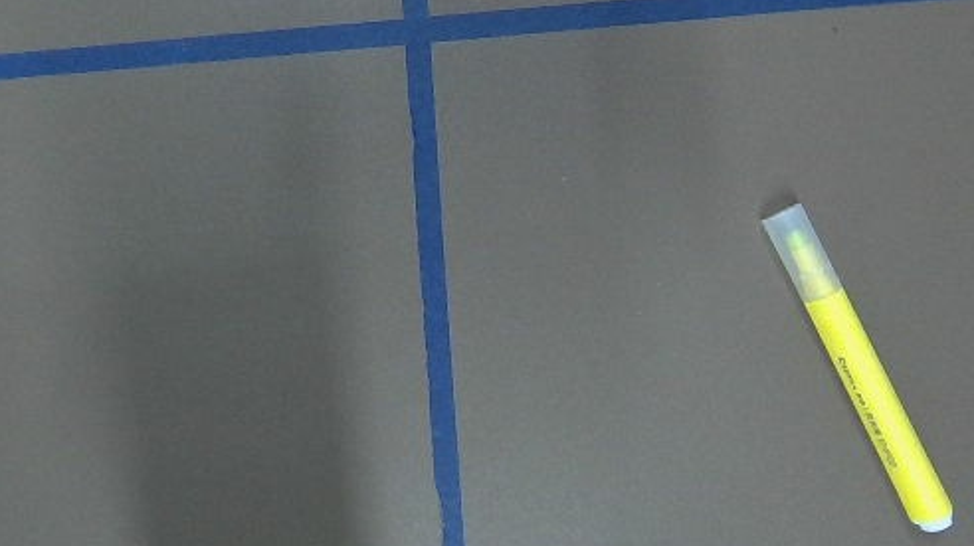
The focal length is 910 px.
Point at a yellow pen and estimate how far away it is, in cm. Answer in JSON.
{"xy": [794, 238], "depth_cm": 34.9}
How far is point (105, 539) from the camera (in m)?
0.372
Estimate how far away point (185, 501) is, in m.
0.370
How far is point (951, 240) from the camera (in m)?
0.352
